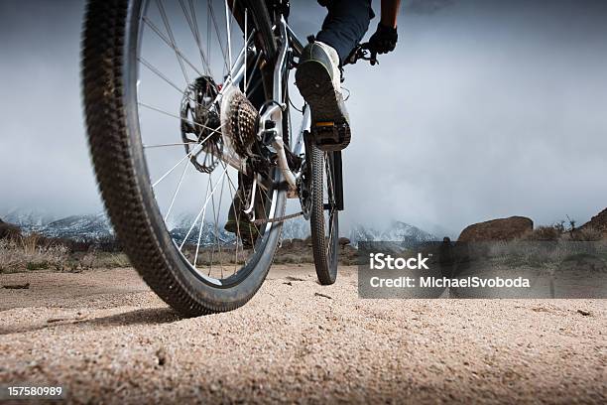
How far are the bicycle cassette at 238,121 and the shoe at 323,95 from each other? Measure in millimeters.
204 mm
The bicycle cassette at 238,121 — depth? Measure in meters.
0.740 m
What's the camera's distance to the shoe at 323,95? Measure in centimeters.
84.5 cm
